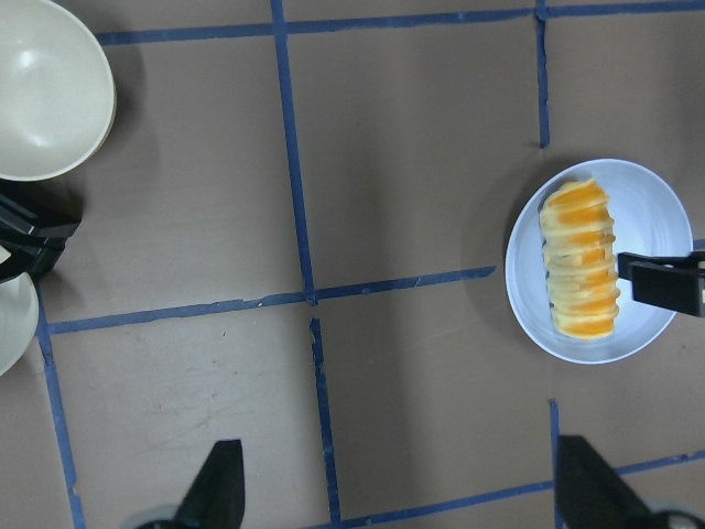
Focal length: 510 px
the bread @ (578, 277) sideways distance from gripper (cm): 19.2 right
